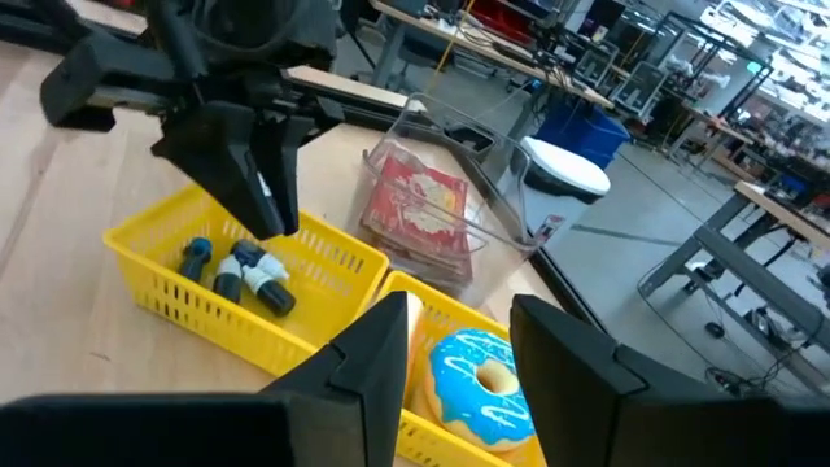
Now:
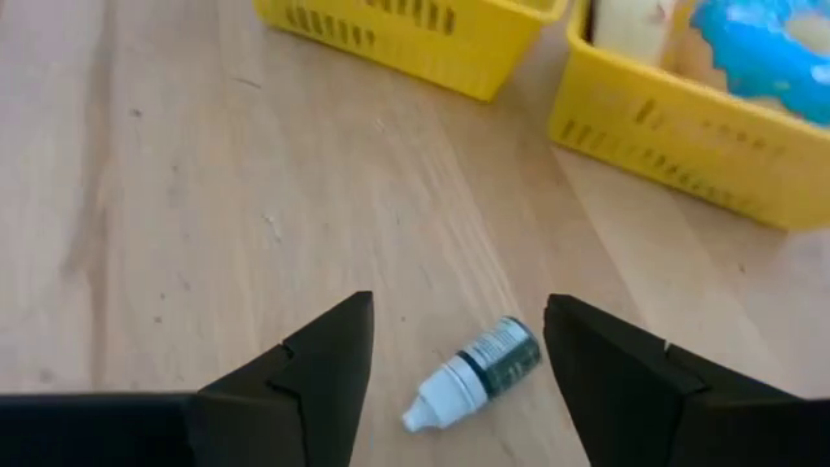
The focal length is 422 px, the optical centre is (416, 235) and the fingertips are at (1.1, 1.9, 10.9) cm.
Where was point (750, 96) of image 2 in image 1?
[451, 418]
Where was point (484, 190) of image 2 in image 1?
out of view
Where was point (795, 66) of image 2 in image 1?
[473, 404]
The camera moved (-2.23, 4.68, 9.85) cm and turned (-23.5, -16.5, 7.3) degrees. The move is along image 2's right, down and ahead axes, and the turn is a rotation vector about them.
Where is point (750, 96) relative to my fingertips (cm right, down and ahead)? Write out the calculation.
In image 1: (451, 418)
Lens distortion: small
Corrected for the turn = (451, 418) rotated by (23.5, 16.5, -7.3) degrees = (585, 226)
Disparity in x = 585 − 750 = -165 px
Pixels from centre = 585 − 416 = 169 px
Depth = (focal length × move right − pixels from centre × move ahead) ÷ disparity = (422 × (-2.23) − 169 × 9.85) ÷ (-165) = (-941.06 − 1664.65) ÷ (-165) = -2605.71 ÷ (-165) = 15.8 cm
Right of the camera ≈ 12.7 cm
Down from the camera ≈ -5.3 cm
From the fingertips = (right, down, depth) − fingertips = (12.7, -5.3, 15.8) − (1.1, 1.9, 10.9) = (11.6, -7.2, 4.9) cm
Between the fingers? no
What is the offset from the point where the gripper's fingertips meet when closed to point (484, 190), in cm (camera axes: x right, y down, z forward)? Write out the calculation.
In image 1: out of view, so can't triangulate
Estimated depth ≈ 18.1 cm
Right of the camera = (x − centre x) × depth ÷ focal length = (484 − 416) × 18.1 ÷ 422 = 2.9 cm
Down from the camera = (y − centre y) × depth ÷ focal length = (190 − 235) × 18.1 ÷ 422 = -1.9 cm
From the fingertips = (right, down, depth) − fingertips = (2.9, -1.9, 18.1) − (1.1, 1.9, 10.9) = (1.8, -3.8, 7.2) cm
Between the fingers? no
